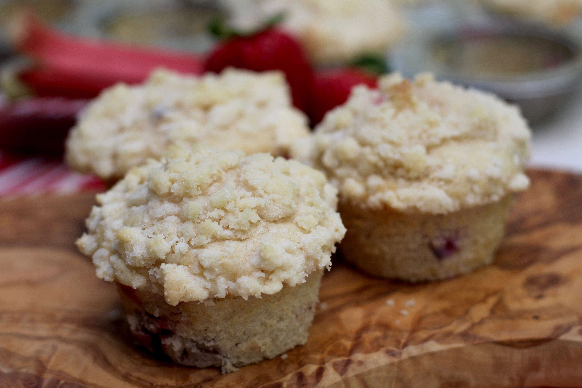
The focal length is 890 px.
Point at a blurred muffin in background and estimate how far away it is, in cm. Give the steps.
Location: (184, 119)
Opposite edges: (67, 138), (289, 103)
Apparent size = √((289 − 67)² + (138 − 103)²) = 225 px
Physical size ≈ 7.3 cm
Depth = focal length × physical size / apparent size = 890 × 7.3 / 225 = 28.9 cm
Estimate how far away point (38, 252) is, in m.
0.295
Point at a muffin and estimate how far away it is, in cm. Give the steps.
Location: (216, 252)
Opposite edges: (79, 247), (330, 254)
Apparent size = √((330 − 79)² + (254 − 247)²) = 251 px
Physical size ≈ 6.7 cm
Depth = focal length × physical size / apparent size = 890 × 6.7 / 251 = 23.8 cm
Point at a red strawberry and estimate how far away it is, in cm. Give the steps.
Location: (267, 59)
Opposite edges: (218, 45), (311, 74)
Apparent size = √((311 − 218)² + (74 − 45)²) = 97 px
Physical size ≈ 3.8 cm
Depth = focal length × physical size / apparent size = 890 × 3.8 / 97 = 34.9 cm
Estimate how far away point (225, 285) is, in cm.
22.5
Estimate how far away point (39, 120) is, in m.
0.393
